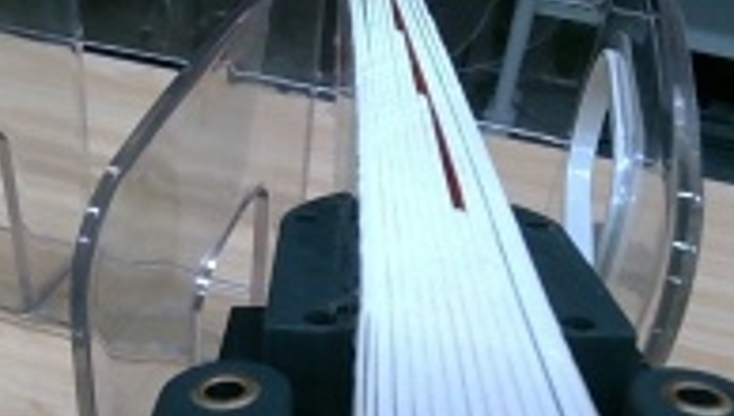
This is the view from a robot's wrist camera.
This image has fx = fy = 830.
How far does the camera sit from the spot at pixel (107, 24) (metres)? 0.250
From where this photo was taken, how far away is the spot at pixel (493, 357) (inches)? 2.8
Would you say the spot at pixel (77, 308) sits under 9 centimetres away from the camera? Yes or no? No.
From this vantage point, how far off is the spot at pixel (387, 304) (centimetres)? 7.7
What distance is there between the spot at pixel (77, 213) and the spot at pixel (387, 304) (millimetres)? 217
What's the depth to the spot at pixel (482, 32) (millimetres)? 222
